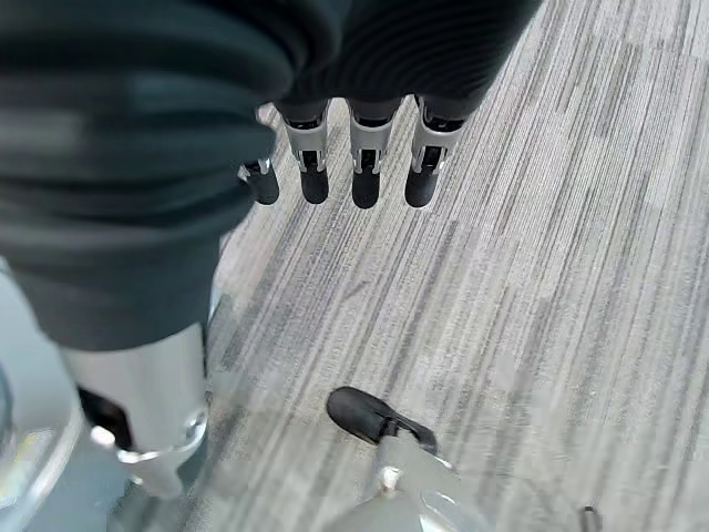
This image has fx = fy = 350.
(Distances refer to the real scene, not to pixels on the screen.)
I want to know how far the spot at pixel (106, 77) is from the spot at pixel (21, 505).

Around 20.4 inches.

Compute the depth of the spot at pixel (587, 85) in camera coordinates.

Around 25.7 inches.

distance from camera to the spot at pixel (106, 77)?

Around 1.4 inches.

